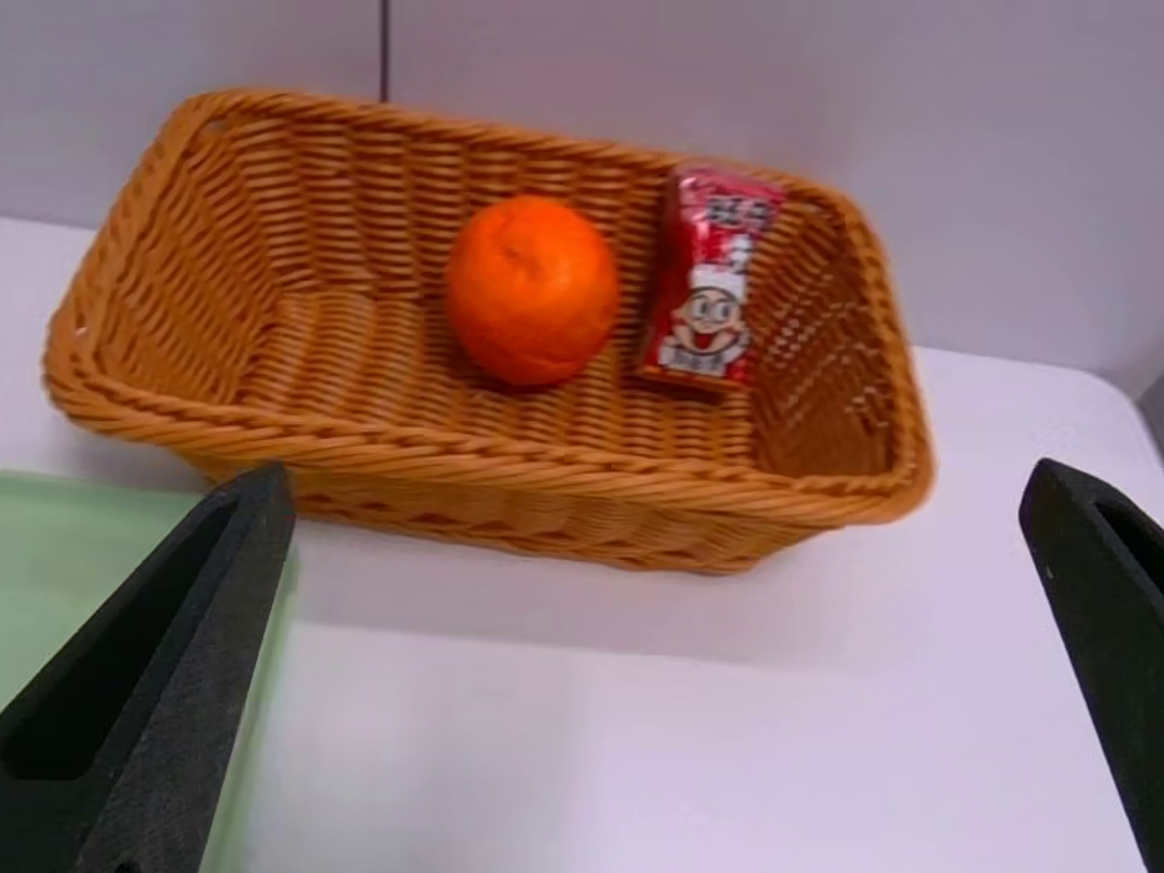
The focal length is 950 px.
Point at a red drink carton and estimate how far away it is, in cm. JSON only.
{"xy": [707, 284], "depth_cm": 38.2}
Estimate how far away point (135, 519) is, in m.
0.36
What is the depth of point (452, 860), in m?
0.30
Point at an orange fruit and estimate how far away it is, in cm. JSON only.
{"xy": [531, 291], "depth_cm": 36.3}
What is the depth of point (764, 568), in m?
0.40
